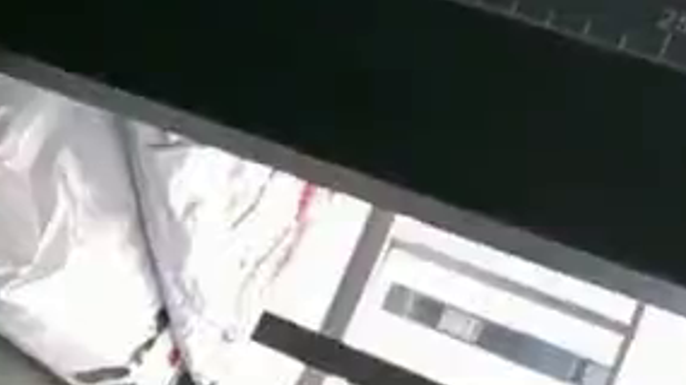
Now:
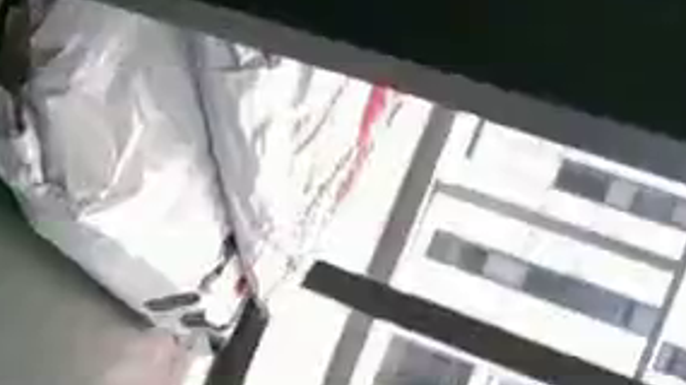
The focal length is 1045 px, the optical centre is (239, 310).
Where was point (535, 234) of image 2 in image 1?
[489, 292]
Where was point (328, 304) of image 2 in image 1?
[280, 358]
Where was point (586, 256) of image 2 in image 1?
[538, 315]
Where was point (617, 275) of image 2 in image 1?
[569, 334]
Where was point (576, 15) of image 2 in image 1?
[499, 124]
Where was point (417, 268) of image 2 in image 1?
[373, 320]
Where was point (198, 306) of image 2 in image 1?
[128, 379]
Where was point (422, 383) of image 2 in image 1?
out of view
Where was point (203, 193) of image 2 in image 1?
[134, 268]
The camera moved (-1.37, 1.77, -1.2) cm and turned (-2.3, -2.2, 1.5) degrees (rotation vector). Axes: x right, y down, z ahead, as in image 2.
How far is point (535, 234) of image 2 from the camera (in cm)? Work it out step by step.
Match in image 1: (489, 292)
Lens distortion: small
With the camera's turn undone = (489, 292) rotated by (2.3, 2.2, -1.5) degrees = (531, 242)
Parallax in y = 242 - 234 = 8 px, too small to triangulate
Depth ~ 262.2 cm
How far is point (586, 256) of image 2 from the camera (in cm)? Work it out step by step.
Match in image 1: (538, 315)
Lens distortion: small
With the camera's turn undone = (538, 315) rotated by (2.3, 2.2, -1.5) degrees = (582, 264)
Parallax in y = 264 - 256 = 8 px, too small to triangulate
Depth ~ 257.6 cm
